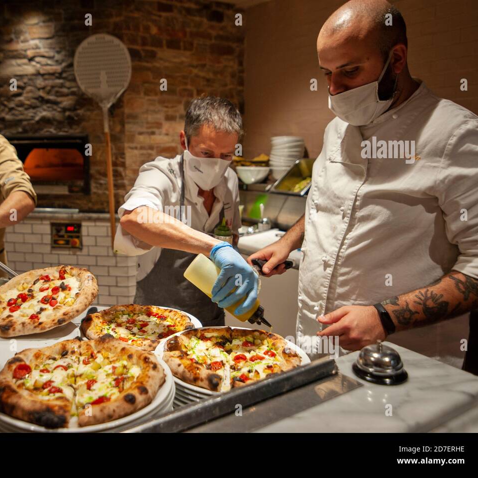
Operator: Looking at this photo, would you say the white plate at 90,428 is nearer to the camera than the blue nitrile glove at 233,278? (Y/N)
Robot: Y.
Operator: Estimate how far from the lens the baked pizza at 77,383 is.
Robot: 1.04 m.
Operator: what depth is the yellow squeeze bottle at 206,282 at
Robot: 1.30 m.
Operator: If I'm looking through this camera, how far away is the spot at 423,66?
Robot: 2.95 m.
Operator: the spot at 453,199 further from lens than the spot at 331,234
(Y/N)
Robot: N.
